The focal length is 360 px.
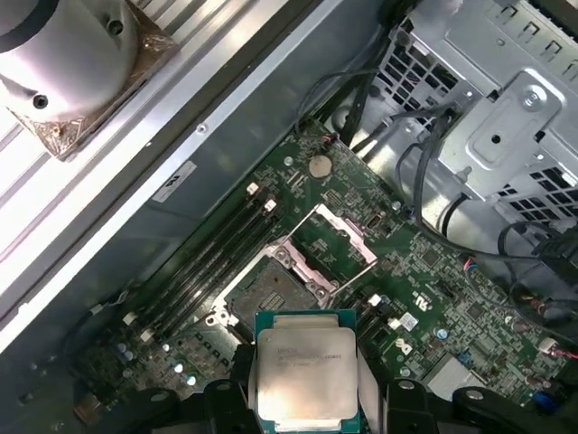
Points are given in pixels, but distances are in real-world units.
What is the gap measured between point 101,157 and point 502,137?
1.107 feet

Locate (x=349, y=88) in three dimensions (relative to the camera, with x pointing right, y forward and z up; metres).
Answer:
(0.059, 0.332, 0.123)

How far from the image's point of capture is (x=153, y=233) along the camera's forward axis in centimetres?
24.2

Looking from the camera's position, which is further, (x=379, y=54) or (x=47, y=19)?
(x=379, y=54)

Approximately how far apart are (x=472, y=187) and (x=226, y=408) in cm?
20.2

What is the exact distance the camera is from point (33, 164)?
34.4 centimetres

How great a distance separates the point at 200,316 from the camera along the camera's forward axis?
12.04 inches

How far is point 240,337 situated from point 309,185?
142 millimetres

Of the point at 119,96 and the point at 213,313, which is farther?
the point at 119,96

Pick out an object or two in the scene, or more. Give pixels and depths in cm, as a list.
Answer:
- cpu cover (345, 231): 30.8 cm

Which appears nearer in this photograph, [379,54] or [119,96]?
[379,54]

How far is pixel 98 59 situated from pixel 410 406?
0.336 meters

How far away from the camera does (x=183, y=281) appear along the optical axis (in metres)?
0.307

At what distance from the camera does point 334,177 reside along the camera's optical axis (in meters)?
0.313

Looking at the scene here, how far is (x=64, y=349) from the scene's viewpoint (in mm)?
262

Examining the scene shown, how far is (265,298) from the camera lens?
0.303 meters

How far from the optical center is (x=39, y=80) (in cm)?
28.6

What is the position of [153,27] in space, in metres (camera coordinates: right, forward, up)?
(-0.126, 0.338, 0.184)
